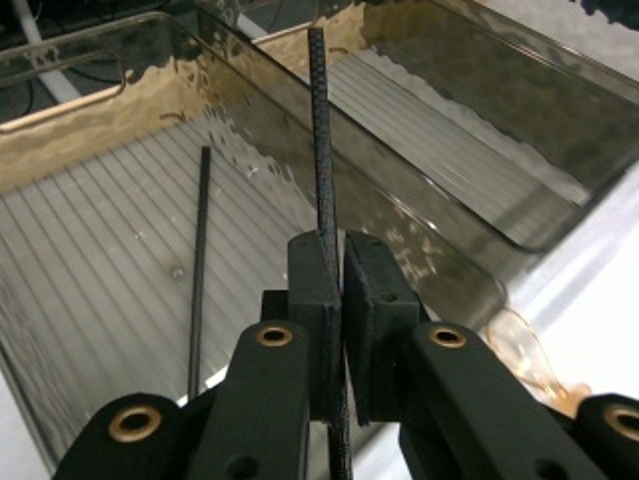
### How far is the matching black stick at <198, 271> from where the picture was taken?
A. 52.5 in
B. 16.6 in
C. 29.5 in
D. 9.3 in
D. 9.3 in

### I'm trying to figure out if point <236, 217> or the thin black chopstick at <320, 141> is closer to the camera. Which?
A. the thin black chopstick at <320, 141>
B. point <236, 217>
A. the thin black chopstick at <320, 141>

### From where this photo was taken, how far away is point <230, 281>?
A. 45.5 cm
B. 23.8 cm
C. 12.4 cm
B. 23.8 cm

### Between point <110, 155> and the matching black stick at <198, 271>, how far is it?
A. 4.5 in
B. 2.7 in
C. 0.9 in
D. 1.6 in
A. 4.5 in

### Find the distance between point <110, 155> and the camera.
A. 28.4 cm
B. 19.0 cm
A. 28.4 cm

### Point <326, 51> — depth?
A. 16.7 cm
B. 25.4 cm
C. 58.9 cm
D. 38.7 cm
D. 38.7 cm

